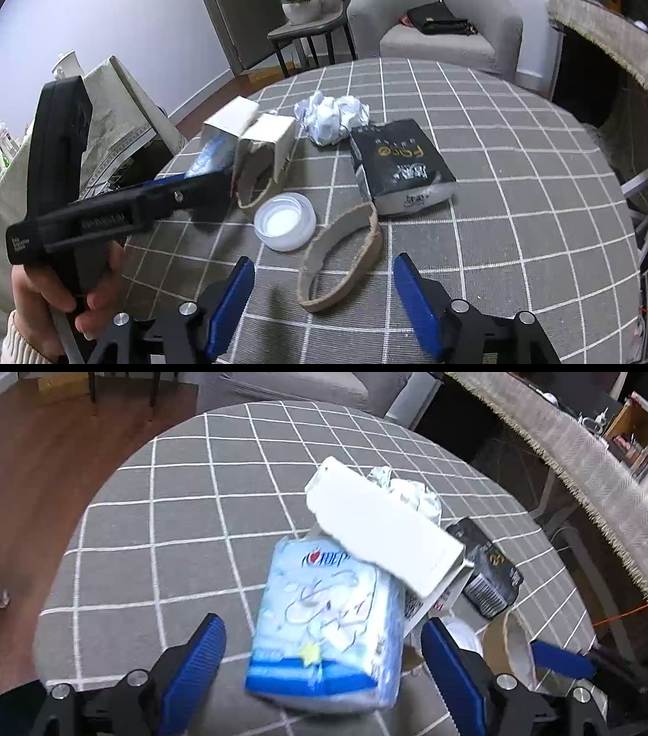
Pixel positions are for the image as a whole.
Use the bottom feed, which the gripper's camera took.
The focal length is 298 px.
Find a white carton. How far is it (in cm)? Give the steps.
Position in the image: (383, 530)
Opposite edges: (358, 559), (397, 498)
Span in the image = √((397 − 358)² + (559 − 498)²) = 72 px
Physical span ≈ 2.8 cm
Depth = focal length × physical span ÷ span in the image = 298 × 2.8 ÷ 72 = 11.6 cm
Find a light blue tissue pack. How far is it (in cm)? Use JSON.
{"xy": [325, 631], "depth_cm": 10.0}
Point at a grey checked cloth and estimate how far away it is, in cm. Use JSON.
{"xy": [170, 530], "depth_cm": 14.3}
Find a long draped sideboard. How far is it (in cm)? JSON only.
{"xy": [567, 452], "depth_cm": 66.0}
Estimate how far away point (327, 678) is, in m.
0.090
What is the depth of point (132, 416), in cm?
100.8
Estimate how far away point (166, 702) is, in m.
0.063
